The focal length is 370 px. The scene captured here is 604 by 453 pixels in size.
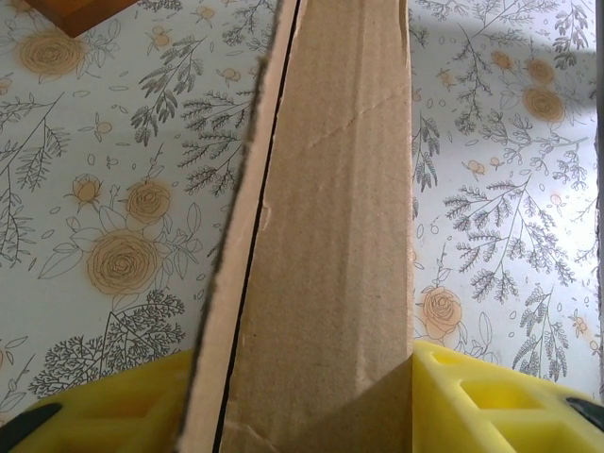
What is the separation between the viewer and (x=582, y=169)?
0.300 meters

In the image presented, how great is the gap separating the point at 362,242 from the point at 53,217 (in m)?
0.211

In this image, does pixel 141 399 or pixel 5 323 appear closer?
pixel 141 399

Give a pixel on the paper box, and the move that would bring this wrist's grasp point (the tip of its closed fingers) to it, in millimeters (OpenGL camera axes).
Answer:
[330, 236], offset (5, 32, 1)

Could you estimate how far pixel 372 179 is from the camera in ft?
0.328

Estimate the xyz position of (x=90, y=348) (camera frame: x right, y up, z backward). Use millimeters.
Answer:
(-116, -66, -197)

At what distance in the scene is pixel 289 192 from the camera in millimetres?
96

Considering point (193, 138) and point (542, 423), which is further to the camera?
point (193, 138)

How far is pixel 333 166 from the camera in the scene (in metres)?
0.101

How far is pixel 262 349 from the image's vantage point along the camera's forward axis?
81mm

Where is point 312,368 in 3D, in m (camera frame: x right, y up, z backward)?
(0.002, -0.031, -0.080)

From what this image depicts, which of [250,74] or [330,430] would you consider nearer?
[330,430]

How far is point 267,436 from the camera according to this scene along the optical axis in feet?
0.245

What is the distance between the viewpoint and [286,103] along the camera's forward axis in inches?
4.18

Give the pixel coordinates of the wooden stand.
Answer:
(80, 11)

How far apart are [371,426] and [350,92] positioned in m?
0.089

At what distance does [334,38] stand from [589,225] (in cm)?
27.1

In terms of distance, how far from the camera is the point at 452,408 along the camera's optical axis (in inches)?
2.43
